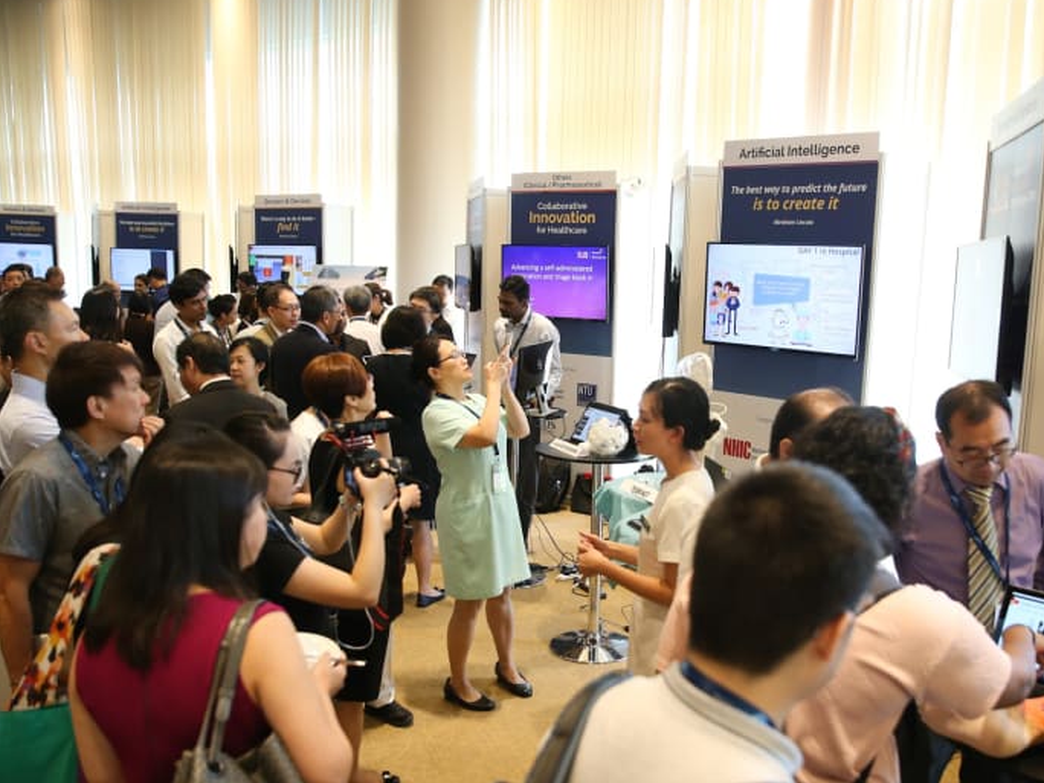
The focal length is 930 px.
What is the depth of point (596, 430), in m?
4.293
